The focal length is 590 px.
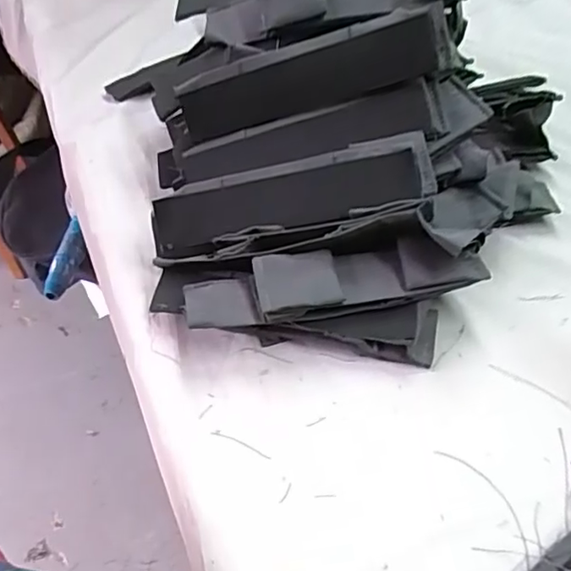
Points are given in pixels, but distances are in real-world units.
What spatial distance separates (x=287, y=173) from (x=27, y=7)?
29.20 inches

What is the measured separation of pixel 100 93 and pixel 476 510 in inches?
23.93

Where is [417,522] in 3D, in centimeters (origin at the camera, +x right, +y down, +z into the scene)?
(7.2, 13.1, 31.9)

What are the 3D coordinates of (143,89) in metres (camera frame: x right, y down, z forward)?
(-0.163, -0.218, 0.680)

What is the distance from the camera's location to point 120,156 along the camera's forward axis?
624mm

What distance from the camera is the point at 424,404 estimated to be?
14.71 inches

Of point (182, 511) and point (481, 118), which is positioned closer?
point (182, 511)

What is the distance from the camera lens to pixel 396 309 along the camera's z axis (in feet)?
1.327

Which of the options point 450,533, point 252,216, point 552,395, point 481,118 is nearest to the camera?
point 450,533

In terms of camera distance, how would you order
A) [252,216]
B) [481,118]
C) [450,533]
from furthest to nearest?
1. [481,118]
2. [252,216]
3. [450,533]

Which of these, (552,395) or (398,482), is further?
(552,395)

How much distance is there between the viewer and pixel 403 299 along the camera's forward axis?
40.1cm

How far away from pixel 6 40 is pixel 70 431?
2.605ft

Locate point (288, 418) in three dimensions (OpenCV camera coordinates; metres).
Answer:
(0.001, 0.085, 0.367)

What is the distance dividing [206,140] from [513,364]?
0.918 feet

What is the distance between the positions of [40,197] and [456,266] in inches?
32.18

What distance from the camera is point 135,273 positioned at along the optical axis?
1.535 ft

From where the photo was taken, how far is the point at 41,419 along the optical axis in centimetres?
130.7

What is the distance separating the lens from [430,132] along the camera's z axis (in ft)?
1.514

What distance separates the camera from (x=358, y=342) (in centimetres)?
39.5

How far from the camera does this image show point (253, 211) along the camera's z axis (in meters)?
0.423

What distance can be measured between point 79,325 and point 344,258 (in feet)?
3.833
